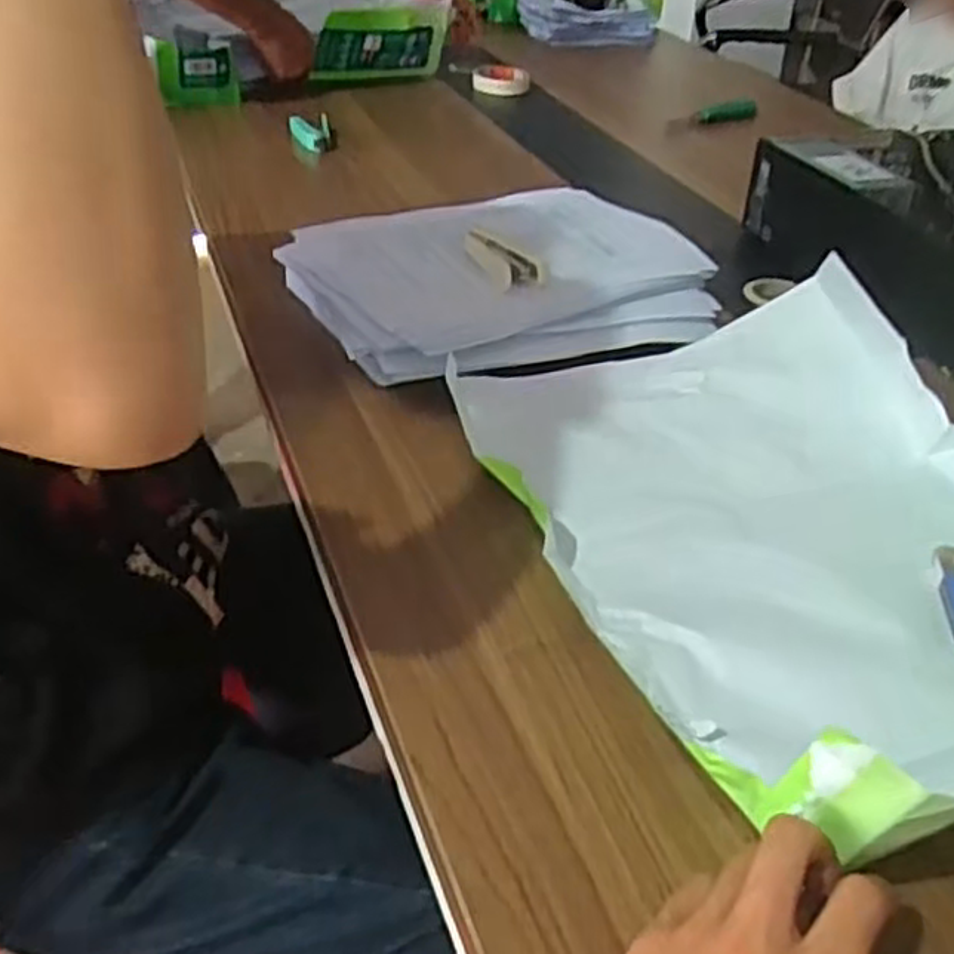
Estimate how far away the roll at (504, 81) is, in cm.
157.2
